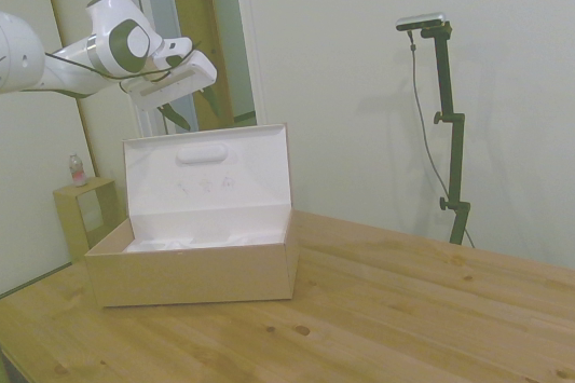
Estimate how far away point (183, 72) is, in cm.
89.5
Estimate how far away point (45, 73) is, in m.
0.715
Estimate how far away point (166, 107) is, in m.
0.965
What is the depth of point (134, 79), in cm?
92.0
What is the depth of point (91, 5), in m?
0.772
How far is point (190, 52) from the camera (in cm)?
86.2
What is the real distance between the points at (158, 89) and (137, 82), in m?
0.044
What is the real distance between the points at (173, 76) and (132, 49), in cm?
15.5
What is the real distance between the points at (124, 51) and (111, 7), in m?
0.098
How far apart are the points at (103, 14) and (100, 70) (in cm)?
10.3
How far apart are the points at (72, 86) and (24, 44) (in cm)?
23.4
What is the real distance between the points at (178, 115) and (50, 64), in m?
0.308
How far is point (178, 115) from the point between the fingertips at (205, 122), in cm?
6.4
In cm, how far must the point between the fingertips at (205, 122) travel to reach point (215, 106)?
6.7
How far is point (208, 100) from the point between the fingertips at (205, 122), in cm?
7.7
